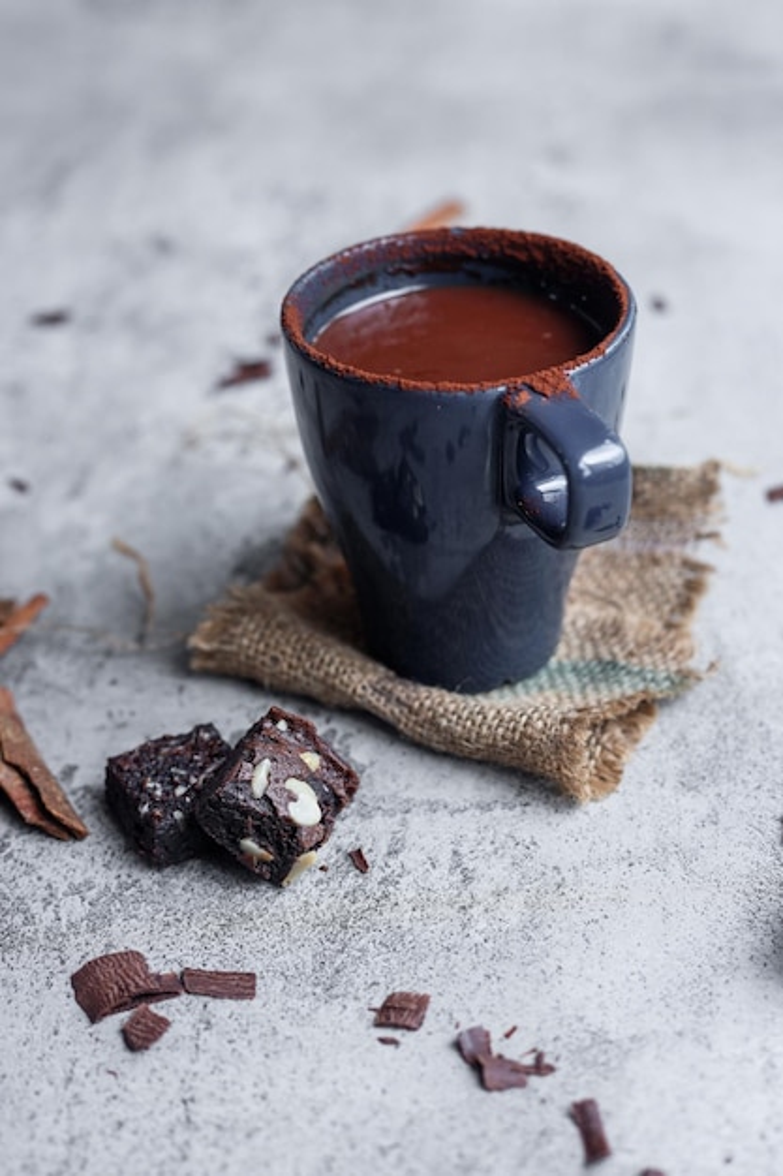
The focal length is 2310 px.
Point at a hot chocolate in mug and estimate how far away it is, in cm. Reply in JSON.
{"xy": [462, 436], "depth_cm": 56.5}
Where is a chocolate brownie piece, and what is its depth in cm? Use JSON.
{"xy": [276, 797], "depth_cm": 57.6}
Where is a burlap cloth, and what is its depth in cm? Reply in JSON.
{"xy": [517, 718], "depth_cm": 60.9}
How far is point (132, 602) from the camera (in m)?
0.690
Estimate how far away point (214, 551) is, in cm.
70.8
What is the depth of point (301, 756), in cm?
58.9
